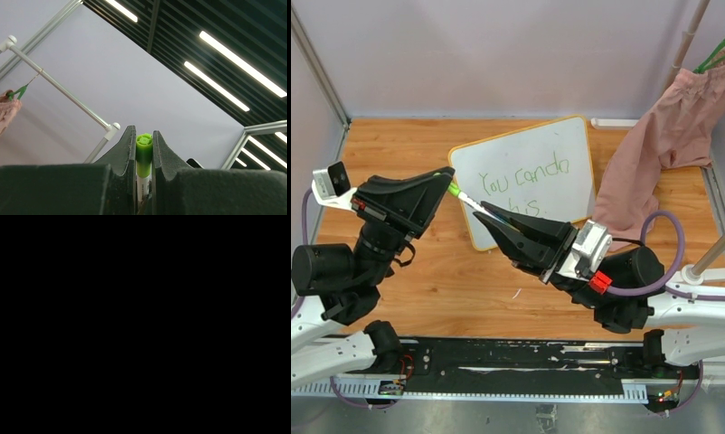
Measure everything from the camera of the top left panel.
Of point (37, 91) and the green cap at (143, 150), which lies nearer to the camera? The green cap at (143, 150), I think.
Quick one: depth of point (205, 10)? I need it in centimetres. 199.0 centimetres from the camera.
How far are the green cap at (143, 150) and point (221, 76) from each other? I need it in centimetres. About 276.5 centimetres.
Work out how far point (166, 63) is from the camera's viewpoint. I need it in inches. Point (166, 63) sits about 130.6 inches away.
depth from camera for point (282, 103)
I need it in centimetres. I'd estimate 219.3 centimetres.
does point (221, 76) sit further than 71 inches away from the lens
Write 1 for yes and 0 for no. 1
